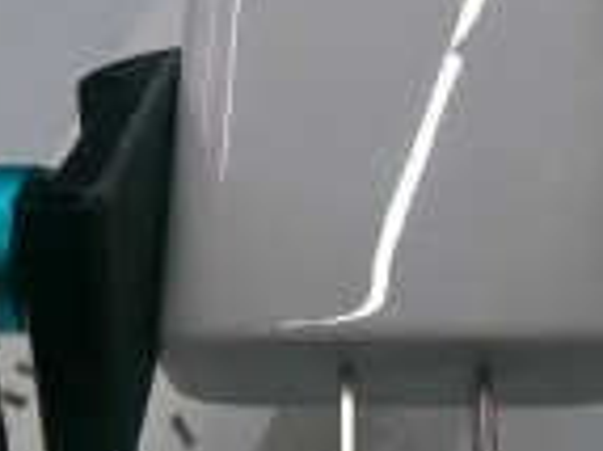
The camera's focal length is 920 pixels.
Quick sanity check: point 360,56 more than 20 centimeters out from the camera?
no

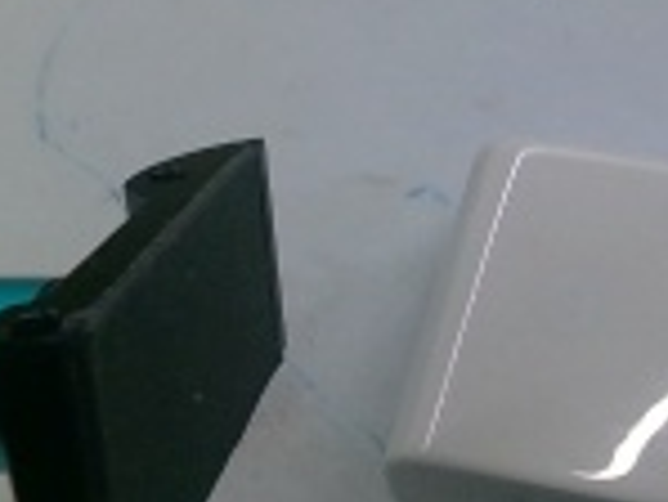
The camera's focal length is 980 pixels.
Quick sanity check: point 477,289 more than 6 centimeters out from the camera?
yes

